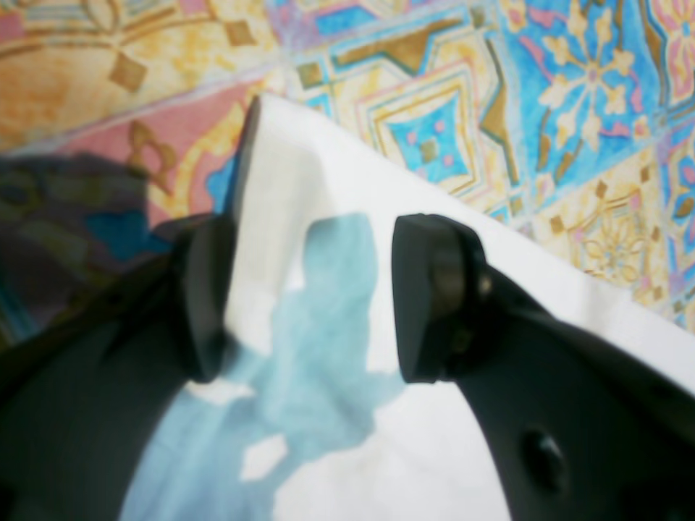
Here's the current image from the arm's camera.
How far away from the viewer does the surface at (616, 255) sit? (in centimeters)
Approx. 20.7 cm.
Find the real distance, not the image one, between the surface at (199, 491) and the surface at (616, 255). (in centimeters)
Approx. 21.5 cm.
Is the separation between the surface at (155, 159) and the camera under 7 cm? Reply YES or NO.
NO.
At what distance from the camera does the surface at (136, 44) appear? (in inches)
Approx. 4.0 in.
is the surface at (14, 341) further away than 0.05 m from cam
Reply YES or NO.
YES.
